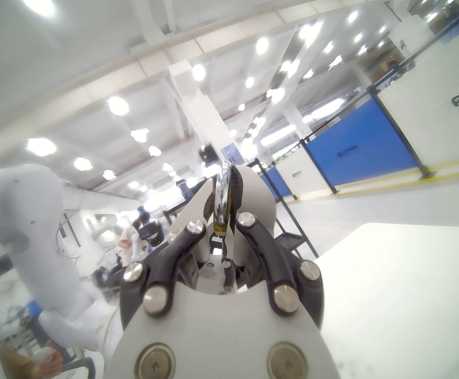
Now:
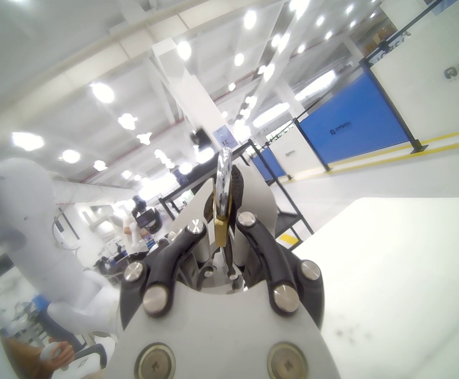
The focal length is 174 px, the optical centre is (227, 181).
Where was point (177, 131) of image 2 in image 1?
[186, 146]
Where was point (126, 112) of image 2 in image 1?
[139, 126]
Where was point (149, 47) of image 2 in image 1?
[166, 67]
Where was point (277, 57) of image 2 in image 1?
[286, 81]
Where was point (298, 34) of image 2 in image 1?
[307, 60]
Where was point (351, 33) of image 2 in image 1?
[360, 61]
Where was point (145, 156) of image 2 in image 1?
[153, 169]
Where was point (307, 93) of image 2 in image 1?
[315, 116]
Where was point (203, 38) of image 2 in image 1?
[217, 62]
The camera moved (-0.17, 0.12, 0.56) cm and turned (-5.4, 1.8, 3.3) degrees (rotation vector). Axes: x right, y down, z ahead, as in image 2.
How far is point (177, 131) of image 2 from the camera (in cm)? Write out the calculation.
Match in image 1: (186, 146)
Lens distortion: small
Without the rotation = (186, 146) rotated by (5.4, -1.8, -3.3) degrees = (177, 131)
Shift in x = 177 - 177 = 0 px, too small to triangulate
Depth by eye ≈ 590.9 cm
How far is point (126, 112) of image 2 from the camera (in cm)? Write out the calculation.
Match in image 1: (139, 126)
Lens distortion: small
Without the rotation = (139, 126) rotated by (5.4, -1.8, -3.3) degrees = (125, 112)
Shift in x = 125 - 126 = -1 px, too small to triangulate
Depth by eye ≈ 414.6 cm
